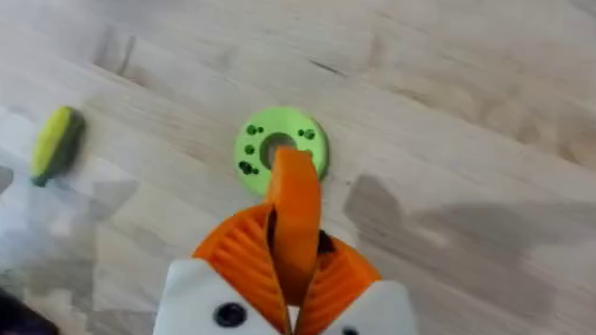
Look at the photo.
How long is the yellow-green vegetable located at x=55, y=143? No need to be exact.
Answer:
Around 9cm.
